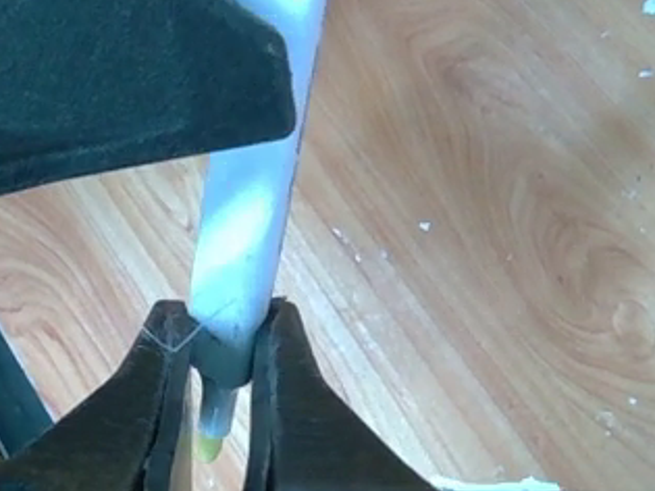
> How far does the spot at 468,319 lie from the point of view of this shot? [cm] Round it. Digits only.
25
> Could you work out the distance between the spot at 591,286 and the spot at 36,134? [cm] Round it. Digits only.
17
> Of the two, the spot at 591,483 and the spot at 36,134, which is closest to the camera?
spot at 36,134
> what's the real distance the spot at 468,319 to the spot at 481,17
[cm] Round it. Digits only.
8
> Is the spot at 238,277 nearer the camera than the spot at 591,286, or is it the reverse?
spot at 238,277
